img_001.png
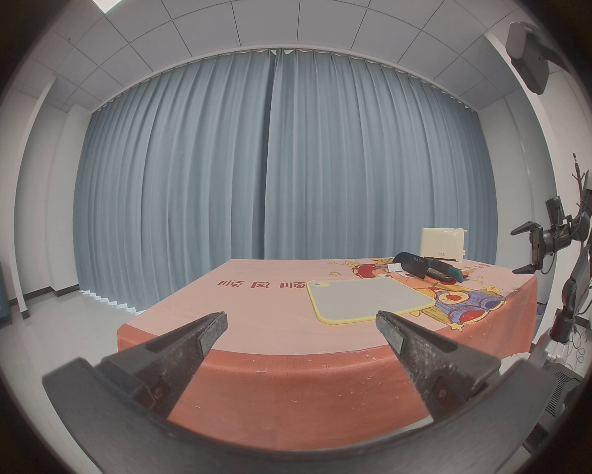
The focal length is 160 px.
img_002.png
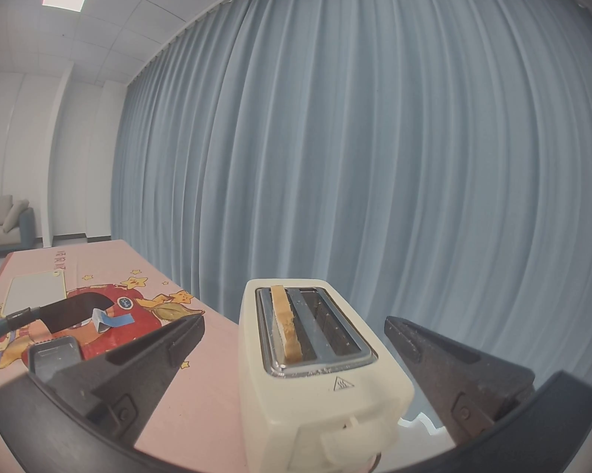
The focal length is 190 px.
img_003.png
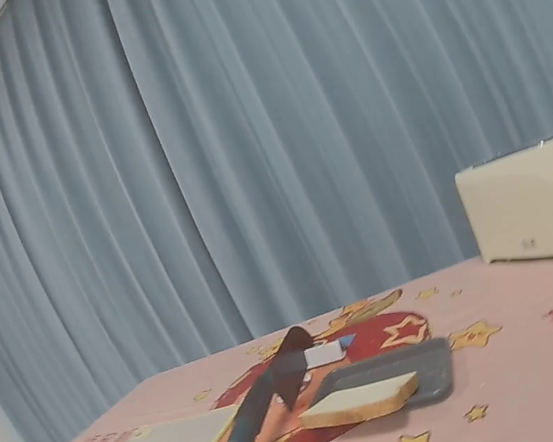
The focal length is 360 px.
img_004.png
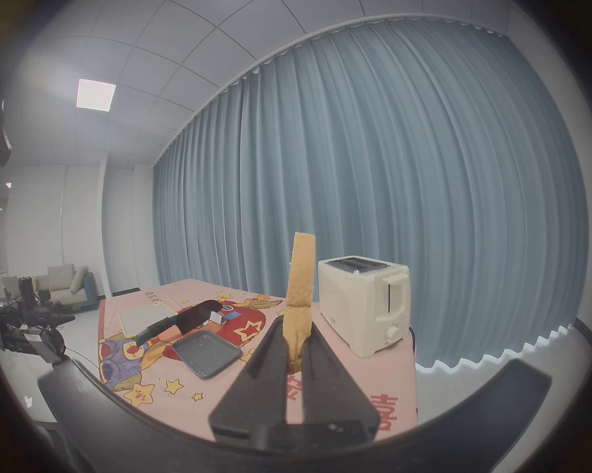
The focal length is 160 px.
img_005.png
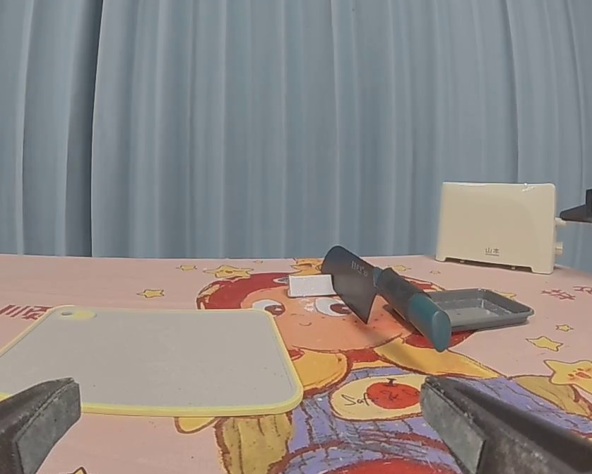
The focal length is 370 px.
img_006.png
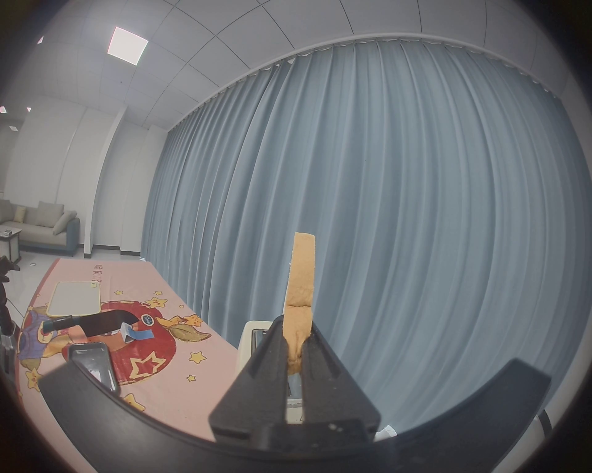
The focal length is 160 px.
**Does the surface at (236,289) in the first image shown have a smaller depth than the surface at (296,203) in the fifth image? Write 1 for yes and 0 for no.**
1

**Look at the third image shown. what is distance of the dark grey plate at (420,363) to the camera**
33.1cm

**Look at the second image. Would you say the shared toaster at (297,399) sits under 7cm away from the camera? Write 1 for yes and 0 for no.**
0

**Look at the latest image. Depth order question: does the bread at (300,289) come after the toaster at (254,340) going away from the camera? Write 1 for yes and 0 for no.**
0

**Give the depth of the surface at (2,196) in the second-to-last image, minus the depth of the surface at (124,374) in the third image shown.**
-76.2cm

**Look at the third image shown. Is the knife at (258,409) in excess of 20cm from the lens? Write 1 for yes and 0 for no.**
1

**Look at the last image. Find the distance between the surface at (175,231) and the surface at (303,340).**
214.2cm

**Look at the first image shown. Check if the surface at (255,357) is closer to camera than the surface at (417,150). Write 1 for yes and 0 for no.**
1

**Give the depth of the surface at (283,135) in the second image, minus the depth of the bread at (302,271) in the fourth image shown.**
75.7cm

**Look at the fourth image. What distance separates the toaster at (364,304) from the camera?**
24.5cm

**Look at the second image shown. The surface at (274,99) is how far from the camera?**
81.0cm

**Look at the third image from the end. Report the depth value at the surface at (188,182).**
183.0cm

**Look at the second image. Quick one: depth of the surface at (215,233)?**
112.0cm

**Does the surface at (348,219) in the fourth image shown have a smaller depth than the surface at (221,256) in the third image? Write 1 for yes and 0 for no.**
1

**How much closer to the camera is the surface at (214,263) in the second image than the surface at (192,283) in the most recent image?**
18.1cm

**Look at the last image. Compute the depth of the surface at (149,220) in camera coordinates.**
236.4cm

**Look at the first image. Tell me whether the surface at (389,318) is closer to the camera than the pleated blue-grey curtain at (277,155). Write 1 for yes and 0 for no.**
1

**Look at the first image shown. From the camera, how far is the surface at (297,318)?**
25.0cm

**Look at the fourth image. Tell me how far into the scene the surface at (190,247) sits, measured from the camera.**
186.3cm

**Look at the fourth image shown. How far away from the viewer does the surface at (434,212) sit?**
70.0cm

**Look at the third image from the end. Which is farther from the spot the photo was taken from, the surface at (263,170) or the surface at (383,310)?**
The surface at (263,170)

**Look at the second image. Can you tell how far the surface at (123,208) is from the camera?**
211.5cm

